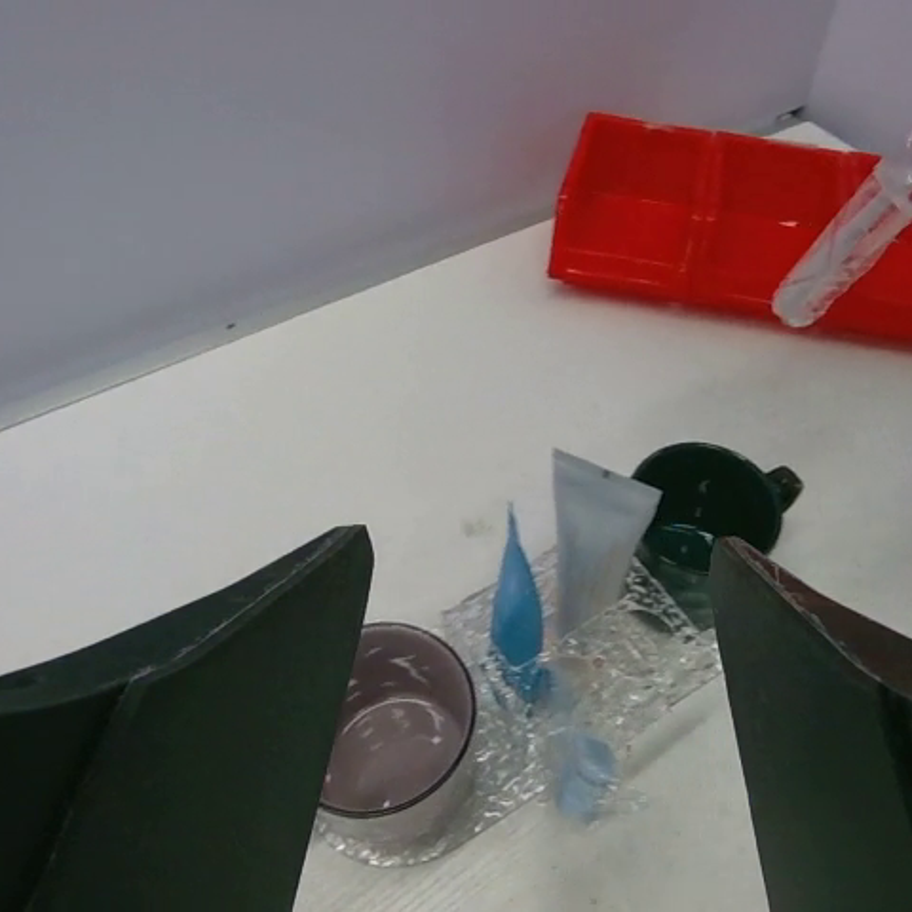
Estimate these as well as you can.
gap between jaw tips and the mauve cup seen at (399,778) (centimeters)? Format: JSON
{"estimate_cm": 29.6}

